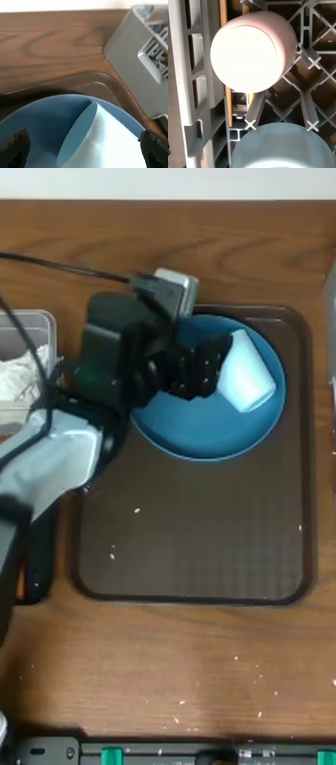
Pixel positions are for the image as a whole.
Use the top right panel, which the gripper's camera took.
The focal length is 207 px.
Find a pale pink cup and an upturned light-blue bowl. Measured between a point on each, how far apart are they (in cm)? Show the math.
Pale pink cup: at (253, 52), depth ≈ 14.7 cm
Upturned light-blue bowl: at (280, 156), depth ≈ 18.4 cm
Difference in the image plane ≈ 9.3 cm
Depth difference = 18.4 - 14.7 = 3.7 cm
Distance = sqrt(difference in the image plane^2 + depth difference^2) = sqrt(9.3^2 + 3.7^2) = 10.0 cm
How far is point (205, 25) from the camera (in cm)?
19.9
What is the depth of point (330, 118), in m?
0.24
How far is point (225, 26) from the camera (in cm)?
14.8
